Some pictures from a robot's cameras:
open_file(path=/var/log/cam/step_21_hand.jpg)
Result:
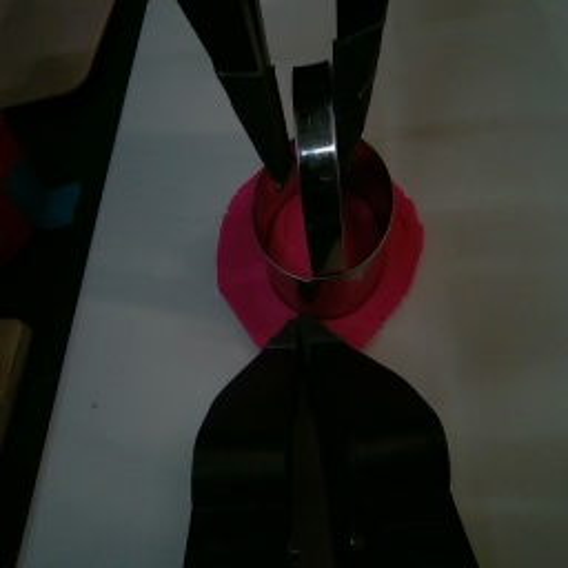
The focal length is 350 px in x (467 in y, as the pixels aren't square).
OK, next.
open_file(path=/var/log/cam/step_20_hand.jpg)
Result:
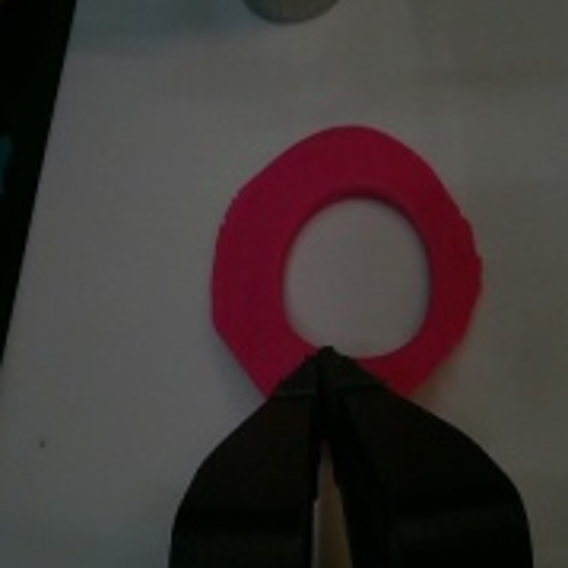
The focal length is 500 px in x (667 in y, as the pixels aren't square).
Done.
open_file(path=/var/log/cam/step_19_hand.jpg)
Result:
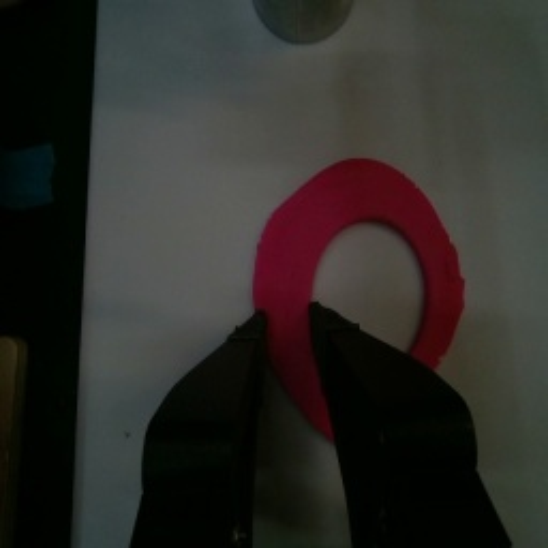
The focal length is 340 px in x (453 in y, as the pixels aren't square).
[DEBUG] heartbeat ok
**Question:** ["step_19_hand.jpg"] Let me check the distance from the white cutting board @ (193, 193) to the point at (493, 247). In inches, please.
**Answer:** 5.6

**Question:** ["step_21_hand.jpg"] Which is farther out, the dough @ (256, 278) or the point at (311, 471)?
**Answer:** dough @ (256, 278)

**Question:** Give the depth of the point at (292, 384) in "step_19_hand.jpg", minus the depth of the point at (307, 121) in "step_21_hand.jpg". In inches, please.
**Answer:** 1.4

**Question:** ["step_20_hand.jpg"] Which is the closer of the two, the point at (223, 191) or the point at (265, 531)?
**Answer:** point at (265, 531)

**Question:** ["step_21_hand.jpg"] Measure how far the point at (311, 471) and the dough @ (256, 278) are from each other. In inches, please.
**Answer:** 2.5

